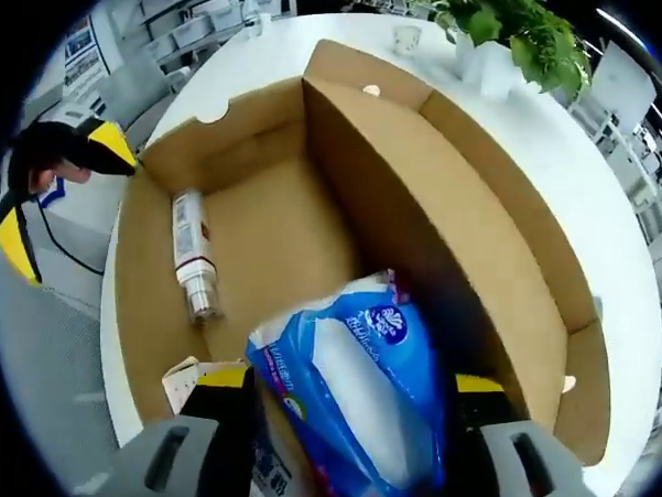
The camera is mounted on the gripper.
[INFO] pixel (407, 161) depth (from camera): 0.113m
[INFO] the pack located at (360, 403) camera depth: 0.084m
[INFO] farther from camera (the box located at (470, 233) vs pixel (497, 153)): pixel (497, 153)
[INFO] camera depth of the small carton located at (190, 374): 0.087m
[INFO] farthest of the white tube located at (192, 256) and pixel (204, 227): pixel (204, 227)
[INFO] nearer of pixel (192, 182) and pixel (387, 395): pixel (387, 395)
